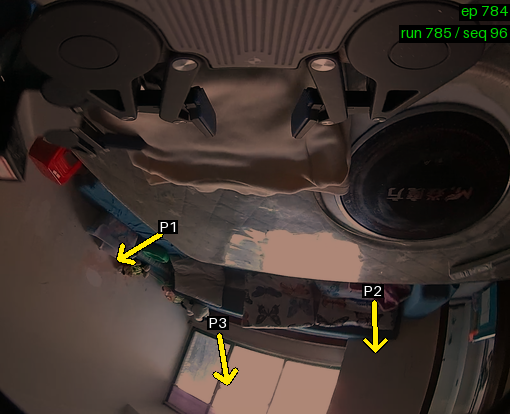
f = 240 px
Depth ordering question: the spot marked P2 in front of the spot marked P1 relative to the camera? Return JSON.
{"value": true}
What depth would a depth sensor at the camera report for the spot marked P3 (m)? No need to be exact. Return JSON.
{"value_m": 2.1}
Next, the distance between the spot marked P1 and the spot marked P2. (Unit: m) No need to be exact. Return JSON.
{"value_m": 2.5}
